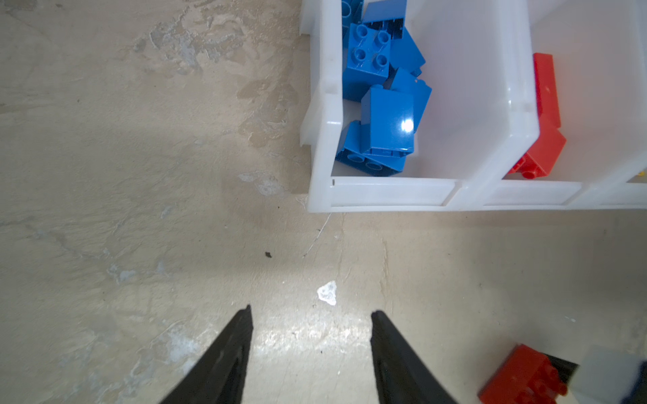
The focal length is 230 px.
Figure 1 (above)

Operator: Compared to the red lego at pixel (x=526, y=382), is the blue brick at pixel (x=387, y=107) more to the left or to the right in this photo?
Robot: left
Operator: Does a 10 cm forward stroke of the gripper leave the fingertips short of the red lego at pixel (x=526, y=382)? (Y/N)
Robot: N
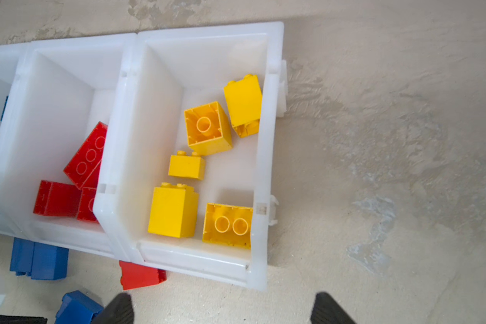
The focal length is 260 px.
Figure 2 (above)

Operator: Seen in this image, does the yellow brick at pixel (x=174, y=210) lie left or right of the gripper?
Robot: left
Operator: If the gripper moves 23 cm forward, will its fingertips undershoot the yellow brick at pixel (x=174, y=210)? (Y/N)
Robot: N
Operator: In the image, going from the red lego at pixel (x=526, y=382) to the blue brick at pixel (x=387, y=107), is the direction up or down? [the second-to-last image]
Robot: up
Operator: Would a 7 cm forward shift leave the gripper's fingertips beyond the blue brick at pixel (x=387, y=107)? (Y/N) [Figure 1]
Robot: N
